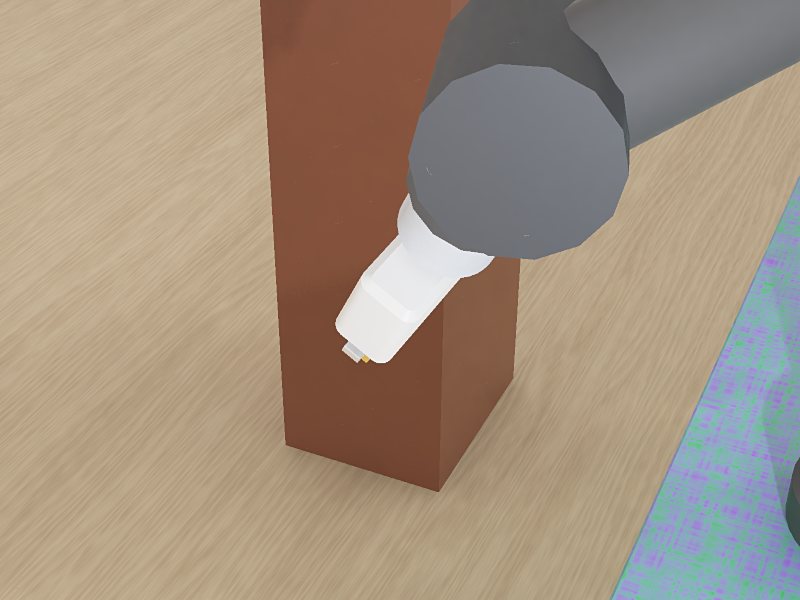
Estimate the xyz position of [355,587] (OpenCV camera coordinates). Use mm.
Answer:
(-60, 389, 1810)

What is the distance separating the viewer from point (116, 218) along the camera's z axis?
103.93 inches

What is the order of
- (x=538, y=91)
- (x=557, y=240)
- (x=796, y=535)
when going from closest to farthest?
1. (x=538, y=91)
2. (x=557, y=240)
3. (x=796, y=535)

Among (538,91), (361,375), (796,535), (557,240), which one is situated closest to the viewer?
(538,91)

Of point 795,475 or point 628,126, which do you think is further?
point 795,475

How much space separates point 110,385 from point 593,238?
0.969 m

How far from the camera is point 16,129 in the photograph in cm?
296.8

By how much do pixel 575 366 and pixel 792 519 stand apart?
4.548ft

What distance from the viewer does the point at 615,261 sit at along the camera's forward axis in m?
2.510

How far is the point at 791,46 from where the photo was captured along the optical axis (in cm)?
59.9

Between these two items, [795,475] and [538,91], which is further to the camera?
[795,475]

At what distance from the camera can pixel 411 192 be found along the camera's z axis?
0.654 m

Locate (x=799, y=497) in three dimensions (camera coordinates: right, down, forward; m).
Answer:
(0.250, 0.124, 0.837)

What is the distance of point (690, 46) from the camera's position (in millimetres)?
580

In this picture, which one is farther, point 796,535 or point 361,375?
point 361,375

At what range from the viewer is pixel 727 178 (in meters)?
2.785

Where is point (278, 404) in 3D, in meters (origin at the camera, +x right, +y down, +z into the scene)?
(-0.195, 0.168, 2.144)

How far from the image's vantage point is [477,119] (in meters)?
0.558

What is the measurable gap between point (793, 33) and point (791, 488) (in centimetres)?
35.8

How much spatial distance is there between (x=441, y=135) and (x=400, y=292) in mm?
138

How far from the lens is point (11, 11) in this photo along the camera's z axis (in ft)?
11.665

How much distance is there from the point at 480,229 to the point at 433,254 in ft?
0.307

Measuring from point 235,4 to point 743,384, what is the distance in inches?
111.73
